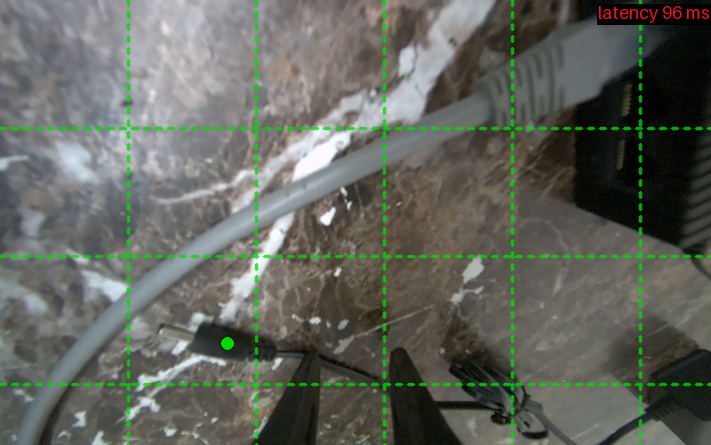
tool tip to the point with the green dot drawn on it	4.5 cm
